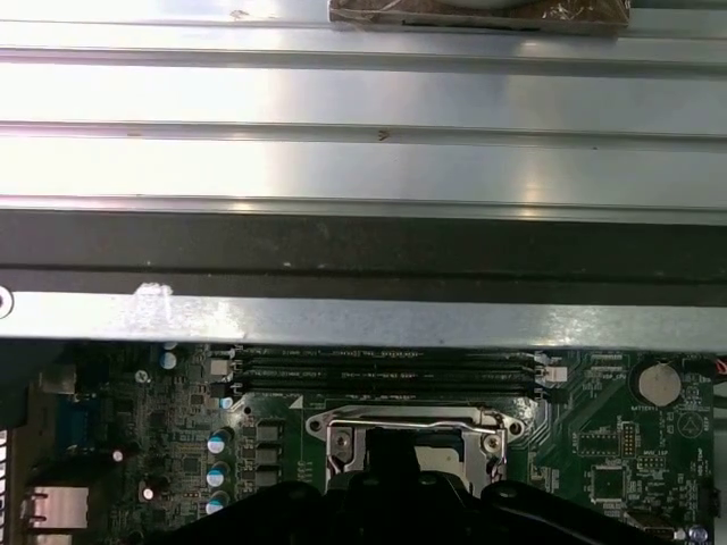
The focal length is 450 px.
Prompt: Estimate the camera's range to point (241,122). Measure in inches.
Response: Looks like 9.6 in.

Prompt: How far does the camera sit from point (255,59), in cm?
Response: The depth is 24.4 cm.

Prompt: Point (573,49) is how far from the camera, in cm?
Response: It's about 24.5 cm away.

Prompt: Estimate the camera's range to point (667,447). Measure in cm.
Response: Roughly 21.2 cm from the viewpoint.

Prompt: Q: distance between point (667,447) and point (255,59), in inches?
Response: Estimated: 11.3 in.

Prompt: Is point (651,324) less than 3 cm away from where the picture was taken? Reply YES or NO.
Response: NO

